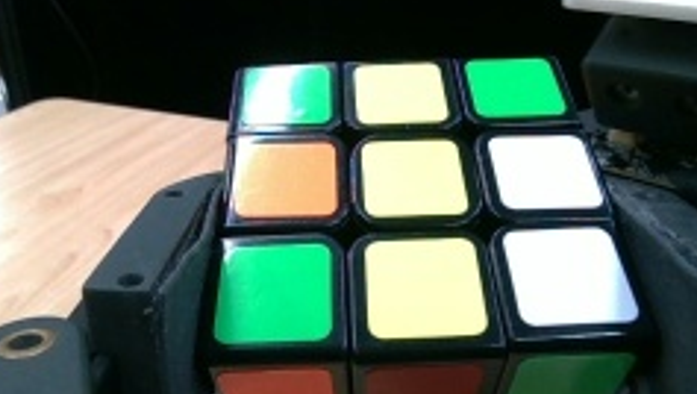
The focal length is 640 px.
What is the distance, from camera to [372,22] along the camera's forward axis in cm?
110.1

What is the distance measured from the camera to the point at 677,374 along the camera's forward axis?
74 mm

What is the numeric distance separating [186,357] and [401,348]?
27mm

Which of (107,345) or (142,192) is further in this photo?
(142,192)

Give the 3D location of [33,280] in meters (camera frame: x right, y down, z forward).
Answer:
(-0.182, 0.048, 0.365)

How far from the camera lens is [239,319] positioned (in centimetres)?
8.5

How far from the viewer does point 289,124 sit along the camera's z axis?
104 millimetres

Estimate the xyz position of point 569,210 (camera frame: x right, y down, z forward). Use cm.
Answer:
(3.1, 0.2, 8.9)

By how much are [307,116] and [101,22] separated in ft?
4.92

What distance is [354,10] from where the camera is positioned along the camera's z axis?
111.1cm

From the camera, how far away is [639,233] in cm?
8.2

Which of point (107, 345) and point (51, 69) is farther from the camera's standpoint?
point (51, 69)

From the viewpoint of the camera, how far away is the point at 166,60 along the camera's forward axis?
1.41 meters

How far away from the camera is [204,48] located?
1354 mm

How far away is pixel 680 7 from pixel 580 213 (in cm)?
10.1

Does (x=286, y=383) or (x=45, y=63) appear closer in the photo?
(x=286, y=383)

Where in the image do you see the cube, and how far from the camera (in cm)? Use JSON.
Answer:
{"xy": [413, 286], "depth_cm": 8.5}

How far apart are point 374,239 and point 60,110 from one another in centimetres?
62.0
